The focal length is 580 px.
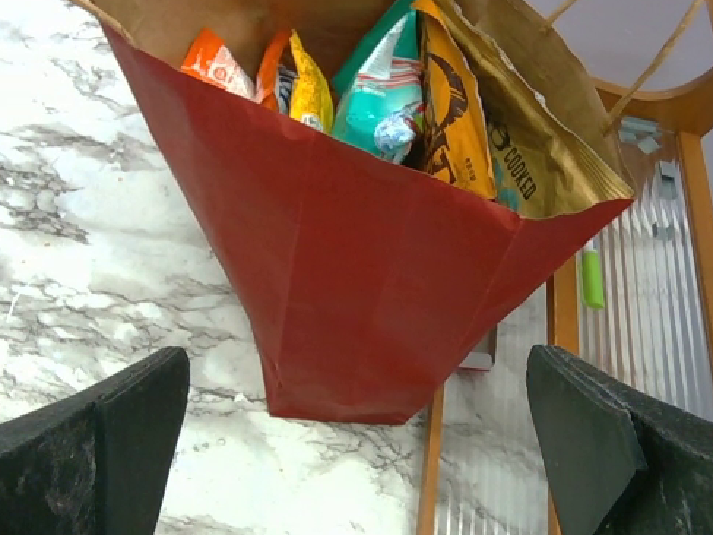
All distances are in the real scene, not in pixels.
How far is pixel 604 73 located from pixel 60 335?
1.865 feet

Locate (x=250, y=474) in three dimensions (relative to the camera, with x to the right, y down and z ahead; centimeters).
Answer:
(-8.1, 15.9, 44.0)

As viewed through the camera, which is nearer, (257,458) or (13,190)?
(257,458)

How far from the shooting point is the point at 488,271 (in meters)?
0.29

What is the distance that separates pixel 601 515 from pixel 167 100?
11.95 inches

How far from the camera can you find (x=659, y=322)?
1.286 ft

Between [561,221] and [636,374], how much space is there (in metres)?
0.16

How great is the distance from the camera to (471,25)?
0.36 meters

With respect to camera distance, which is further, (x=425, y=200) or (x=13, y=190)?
(x=13, y=190)

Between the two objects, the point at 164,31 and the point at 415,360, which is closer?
the point at 415,360

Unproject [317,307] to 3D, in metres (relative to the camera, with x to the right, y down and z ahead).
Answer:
(-0.024, 0.025, 0.359)

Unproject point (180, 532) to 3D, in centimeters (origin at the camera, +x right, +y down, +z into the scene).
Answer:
(-12.7, 19.1, 41.2)

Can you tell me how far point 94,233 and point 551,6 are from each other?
1.569ft

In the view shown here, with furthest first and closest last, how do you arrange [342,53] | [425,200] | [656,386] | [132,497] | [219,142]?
[342,53], [656,386], [219,142], [425,200], [132,497]

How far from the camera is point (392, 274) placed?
32.4 centimetres

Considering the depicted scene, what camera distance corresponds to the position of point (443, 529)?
0.45 meters

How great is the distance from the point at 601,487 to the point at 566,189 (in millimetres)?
251

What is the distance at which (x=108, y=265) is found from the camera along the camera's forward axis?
498 millimetres

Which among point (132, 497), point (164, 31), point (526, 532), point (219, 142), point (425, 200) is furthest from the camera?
point (526, 532)

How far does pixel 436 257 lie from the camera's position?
30.4 centimetres

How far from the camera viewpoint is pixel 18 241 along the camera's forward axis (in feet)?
1.61

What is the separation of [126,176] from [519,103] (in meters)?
0.37

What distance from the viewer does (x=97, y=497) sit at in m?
0.10
